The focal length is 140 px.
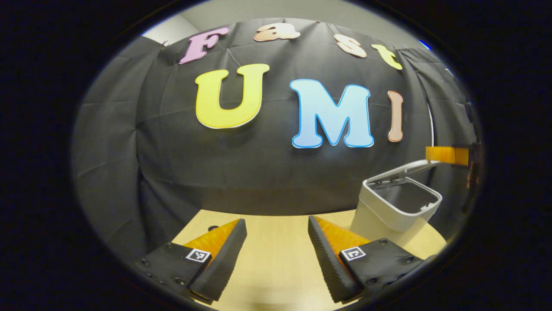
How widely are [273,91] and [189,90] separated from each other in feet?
1.333

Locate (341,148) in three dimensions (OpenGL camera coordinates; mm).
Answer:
(268, 50, -513)

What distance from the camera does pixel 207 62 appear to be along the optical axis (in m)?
0.461

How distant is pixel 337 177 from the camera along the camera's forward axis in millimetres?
535

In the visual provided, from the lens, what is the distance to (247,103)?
49.2 cm

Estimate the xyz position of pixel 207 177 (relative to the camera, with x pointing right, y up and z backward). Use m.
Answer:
(-0.304, -0.094, -0.559)

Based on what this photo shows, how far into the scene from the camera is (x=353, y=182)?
0.542 metres

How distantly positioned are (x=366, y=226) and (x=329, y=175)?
300mm

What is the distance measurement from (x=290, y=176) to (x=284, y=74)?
486 millimetres

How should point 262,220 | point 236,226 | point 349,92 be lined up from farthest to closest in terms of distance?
point 262,220
point 349,92
point 236,226

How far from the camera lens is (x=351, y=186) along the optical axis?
54.9 centimetres

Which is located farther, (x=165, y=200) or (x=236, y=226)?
(x=165, y=200)

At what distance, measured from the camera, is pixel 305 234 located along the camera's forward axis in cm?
47.1

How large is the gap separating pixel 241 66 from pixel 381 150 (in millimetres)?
764

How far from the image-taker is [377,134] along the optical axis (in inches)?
19.07

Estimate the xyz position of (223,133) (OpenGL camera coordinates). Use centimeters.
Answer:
(-21.2, 11.7, -52.1)

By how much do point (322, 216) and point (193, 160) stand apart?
67.2 cm

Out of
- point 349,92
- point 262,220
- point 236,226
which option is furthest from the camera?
point 262,220

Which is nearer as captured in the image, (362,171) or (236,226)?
(236,226)

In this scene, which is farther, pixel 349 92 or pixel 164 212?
pixel 164 212

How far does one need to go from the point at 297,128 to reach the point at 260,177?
0.866 ft

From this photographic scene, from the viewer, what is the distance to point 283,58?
1.516 ft

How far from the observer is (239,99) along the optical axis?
0.496 m
